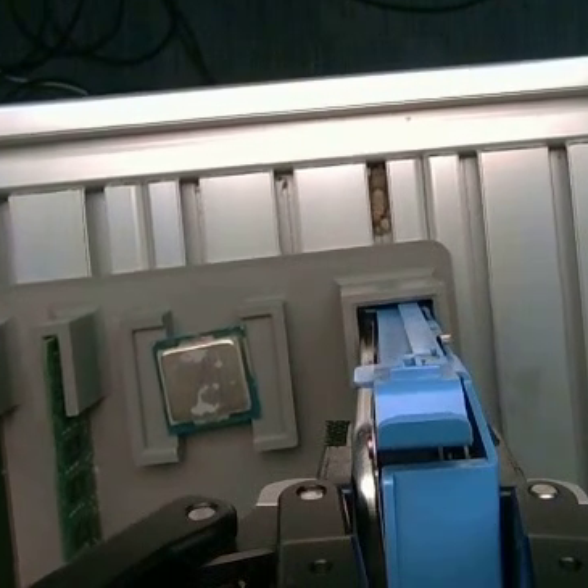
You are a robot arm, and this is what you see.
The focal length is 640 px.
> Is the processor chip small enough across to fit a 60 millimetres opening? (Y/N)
Y
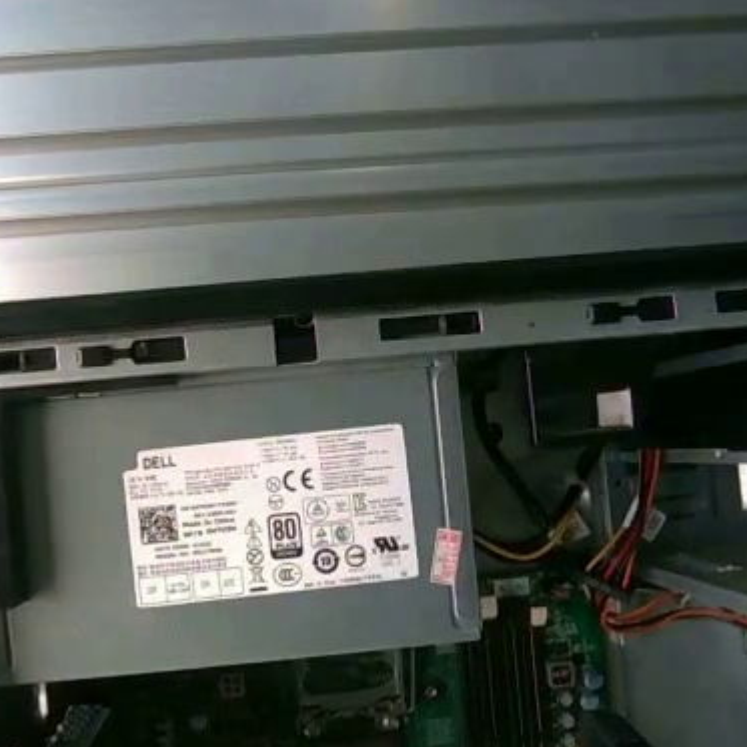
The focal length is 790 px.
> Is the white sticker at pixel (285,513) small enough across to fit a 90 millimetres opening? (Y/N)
Y
